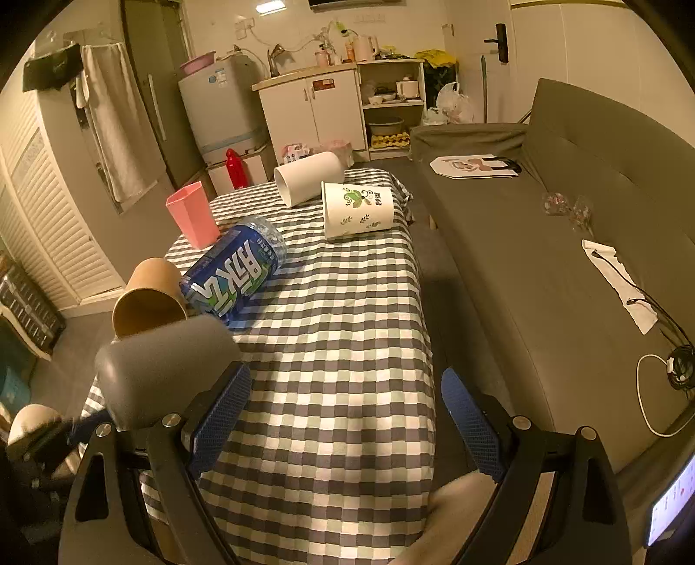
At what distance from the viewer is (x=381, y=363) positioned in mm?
202

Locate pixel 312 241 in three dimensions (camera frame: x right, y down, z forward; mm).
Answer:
(-44, -65, 335)

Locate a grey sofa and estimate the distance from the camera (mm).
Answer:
[564,244], 539 mm

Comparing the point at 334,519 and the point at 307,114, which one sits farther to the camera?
the point at 307,114

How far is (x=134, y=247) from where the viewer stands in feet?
3.457

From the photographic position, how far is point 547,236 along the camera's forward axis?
57.1cm

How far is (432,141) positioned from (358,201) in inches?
36.47

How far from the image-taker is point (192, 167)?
1.628 meters

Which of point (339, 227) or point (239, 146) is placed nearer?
point (339, 227)

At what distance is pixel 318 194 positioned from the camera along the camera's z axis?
1.361 ft

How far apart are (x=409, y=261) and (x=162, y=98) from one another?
2035 millimetres

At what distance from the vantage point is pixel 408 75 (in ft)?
5.036

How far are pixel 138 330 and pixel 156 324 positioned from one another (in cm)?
2.9

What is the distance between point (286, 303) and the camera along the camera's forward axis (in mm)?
267

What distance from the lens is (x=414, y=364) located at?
198 millimetres

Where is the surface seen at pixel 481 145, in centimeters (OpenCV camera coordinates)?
(58.7, -64.1, 93.5)

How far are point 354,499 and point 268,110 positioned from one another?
2131mm

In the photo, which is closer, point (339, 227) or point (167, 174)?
point (339, 227)

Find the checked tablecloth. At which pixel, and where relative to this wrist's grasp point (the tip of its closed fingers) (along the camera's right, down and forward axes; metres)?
[348,330], offset (-0.001, -0.003, 0.101)
